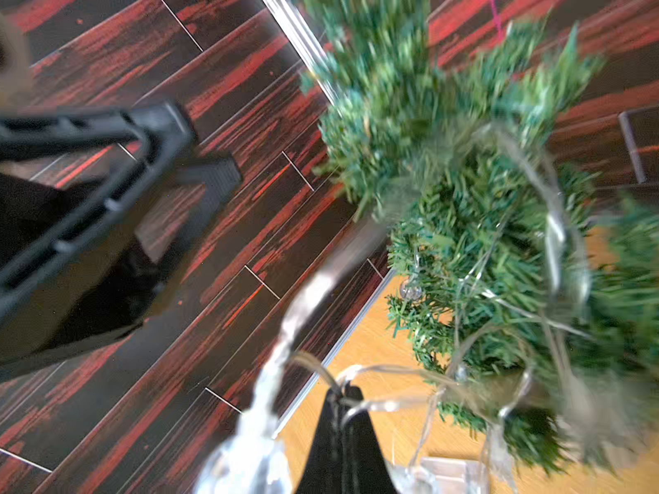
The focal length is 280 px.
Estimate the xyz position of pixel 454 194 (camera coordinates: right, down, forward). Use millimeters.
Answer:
(77, -30, 167)

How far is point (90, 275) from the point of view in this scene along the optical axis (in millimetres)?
80

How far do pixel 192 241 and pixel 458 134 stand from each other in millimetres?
144

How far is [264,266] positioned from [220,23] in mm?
486

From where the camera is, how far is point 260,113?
62.0cm

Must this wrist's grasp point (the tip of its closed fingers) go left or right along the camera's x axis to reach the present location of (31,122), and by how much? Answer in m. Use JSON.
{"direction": "left", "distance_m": 0.089}

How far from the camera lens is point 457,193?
0.17m

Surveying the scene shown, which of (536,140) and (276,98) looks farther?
(276,98)

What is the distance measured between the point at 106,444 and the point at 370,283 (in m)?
0.63

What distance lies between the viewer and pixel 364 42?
0.410 feet

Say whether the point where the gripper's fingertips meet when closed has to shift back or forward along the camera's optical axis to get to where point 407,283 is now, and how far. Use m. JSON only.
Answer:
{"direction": "forward", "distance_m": 0.110}

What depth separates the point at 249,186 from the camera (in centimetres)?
62.0

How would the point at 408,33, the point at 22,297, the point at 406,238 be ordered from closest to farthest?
1. the point at 22,297
2. the point at 408,33
3. the point at 406,238

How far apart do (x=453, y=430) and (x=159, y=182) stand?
17.01 inches

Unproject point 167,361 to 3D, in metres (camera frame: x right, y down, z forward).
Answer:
(-0.327, 0.217, 0.574)

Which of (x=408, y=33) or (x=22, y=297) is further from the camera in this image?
(x=408, y=33)

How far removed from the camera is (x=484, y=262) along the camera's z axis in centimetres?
15.8

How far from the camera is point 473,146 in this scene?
0.16 metres

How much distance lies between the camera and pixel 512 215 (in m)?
0.16

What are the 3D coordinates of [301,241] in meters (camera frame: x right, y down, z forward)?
(-0.066, -0.014, 0.679)

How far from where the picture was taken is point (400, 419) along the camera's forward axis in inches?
16.71

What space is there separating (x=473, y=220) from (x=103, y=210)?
175 millimetres

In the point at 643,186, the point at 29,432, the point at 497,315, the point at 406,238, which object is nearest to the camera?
the point at 497,315

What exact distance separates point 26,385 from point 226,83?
0.62 metres

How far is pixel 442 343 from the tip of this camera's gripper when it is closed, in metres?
0.12

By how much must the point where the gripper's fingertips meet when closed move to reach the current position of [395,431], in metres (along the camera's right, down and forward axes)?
(0.097, 0.210, 0.321)
